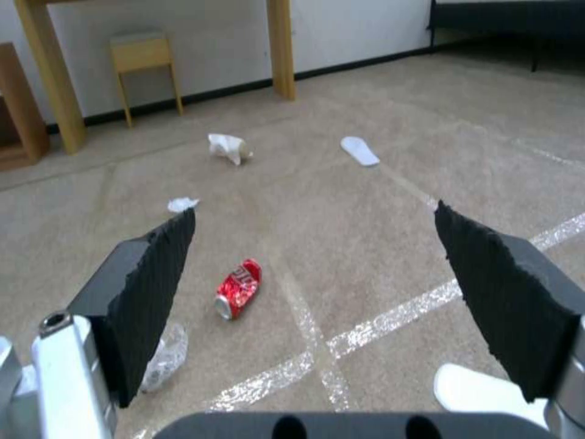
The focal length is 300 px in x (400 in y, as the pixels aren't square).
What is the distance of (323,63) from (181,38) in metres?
1.132

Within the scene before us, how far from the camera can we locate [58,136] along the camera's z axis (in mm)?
1960

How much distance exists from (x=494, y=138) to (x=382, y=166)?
544mm

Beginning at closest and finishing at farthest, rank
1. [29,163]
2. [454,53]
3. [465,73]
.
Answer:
[29,163] → [465,73] → [454,53]

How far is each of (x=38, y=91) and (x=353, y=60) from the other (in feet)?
7.637

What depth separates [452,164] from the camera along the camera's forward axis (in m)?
1.171

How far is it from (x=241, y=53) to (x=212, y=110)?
0.482 meters

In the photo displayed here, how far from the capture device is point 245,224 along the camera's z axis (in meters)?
0.997

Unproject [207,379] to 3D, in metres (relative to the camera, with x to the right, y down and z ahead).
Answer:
(-0.174, 0.240, 0.598)

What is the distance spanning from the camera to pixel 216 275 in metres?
0.826

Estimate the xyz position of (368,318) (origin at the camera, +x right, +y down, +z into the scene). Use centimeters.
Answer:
(17.0, 16.5, 67.2)

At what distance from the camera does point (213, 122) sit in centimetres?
186.3

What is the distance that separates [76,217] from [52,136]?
121.8cm

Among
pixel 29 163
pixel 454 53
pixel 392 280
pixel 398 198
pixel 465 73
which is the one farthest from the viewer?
pixel 454 53

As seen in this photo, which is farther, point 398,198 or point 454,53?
point 454,53

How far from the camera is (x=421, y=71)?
2354mm

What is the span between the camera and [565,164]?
3.568 ft

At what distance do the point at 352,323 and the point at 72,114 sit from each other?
6.341 feet

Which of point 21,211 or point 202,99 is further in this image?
point 202,99

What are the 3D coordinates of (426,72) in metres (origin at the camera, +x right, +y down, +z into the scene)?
(1.031, -0.866, 2.308)

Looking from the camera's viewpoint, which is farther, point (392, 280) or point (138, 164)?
point (138, 164)

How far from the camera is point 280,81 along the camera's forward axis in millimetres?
2199

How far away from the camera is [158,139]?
1.722 metres
